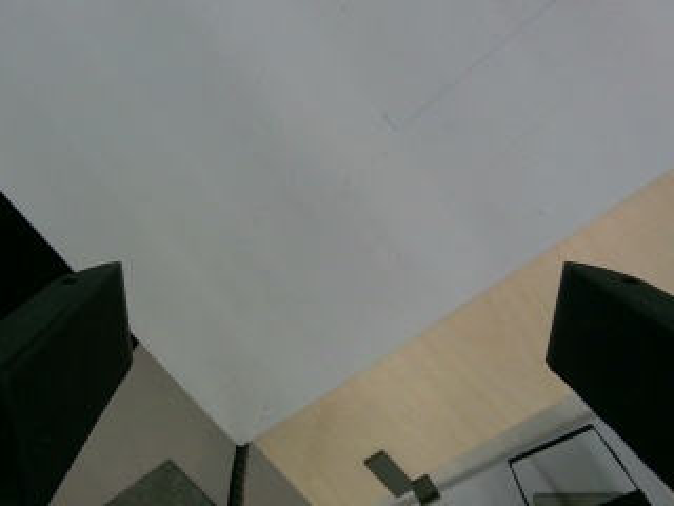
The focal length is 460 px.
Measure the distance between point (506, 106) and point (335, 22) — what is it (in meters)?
0.130

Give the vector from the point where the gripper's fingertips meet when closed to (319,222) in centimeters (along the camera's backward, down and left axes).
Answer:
(-23.7, -3.0, 1.2)

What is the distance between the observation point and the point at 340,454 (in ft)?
1.386

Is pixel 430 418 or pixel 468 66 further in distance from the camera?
pixel 430 418

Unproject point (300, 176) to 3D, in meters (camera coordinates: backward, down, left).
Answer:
(-0.342, -0.057, 0.028)

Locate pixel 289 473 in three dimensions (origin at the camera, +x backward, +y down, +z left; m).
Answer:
(-0.432, 0.209, 0.046)

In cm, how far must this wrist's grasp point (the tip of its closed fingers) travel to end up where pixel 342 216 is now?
23.8

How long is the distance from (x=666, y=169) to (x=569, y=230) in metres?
0.071

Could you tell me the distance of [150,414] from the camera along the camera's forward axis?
125.2cm

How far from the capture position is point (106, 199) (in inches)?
13.88

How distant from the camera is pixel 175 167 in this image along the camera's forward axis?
1.128 feet

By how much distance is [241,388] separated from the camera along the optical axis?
389mm

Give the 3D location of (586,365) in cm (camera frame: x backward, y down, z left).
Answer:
(-9.2, 2.2, -4.7)

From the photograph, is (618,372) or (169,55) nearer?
(618,372)

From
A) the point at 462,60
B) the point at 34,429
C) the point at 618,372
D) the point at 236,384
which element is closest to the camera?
the point at 34,429

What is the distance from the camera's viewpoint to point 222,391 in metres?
0.390

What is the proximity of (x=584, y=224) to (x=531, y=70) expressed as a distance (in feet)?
0.374

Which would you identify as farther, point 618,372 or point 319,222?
point 319,222

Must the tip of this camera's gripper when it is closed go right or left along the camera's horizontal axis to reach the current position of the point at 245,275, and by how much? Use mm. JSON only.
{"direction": "left", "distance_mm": 72}

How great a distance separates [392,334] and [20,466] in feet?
1.069

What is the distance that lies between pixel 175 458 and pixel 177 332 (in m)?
1.098

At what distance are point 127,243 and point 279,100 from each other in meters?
0.169

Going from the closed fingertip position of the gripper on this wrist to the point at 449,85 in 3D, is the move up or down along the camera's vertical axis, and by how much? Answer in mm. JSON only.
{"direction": "up", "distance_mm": 121}

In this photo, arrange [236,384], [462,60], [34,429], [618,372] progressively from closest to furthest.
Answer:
[34,429] < [618,372] < [462,60] < [236,384]

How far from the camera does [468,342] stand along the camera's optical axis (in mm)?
385

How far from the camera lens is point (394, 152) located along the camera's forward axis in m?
0.335

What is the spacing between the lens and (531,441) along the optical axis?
1.166 meters
